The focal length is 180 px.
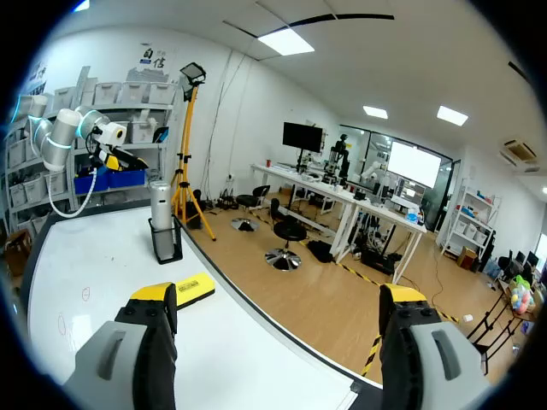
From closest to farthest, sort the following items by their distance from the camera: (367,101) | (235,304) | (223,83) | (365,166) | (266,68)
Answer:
(235,304), (223,83), (266,68), (367,101), (365,166)

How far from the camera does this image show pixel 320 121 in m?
4.521

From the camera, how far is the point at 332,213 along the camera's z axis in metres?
3.591

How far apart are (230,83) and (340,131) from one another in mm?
4250

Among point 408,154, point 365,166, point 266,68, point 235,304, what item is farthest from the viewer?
point 365,166

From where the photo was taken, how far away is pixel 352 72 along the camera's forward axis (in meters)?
2.220

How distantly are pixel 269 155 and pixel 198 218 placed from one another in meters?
2.062

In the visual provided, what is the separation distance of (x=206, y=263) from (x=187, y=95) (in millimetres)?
2161

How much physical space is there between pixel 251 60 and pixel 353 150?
4191mm

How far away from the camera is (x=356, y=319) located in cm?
114.4

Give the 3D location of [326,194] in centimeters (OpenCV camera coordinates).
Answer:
(51.4, -15.6, 184.9)

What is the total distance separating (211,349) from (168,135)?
248.2cm

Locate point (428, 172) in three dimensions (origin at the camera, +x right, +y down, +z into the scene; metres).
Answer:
(1.607, -0.395, 1.397)

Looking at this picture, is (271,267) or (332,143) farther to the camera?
(332,143)

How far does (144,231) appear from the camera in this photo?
465 millimetres

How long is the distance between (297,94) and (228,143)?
2.094 m

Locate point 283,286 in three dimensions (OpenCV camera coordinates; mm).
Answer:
(44, 663, 1445)

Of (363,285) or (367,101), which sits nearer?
(363,285)

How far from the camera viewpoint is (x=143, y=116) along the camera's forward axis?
1209 mm

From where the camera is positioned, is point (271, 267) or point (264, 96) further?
point (264, 96)

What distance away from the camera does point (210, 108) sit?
226.4cm

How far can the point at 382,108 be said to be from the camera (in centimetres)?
327.3

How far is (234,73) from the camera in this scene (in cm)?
226.0
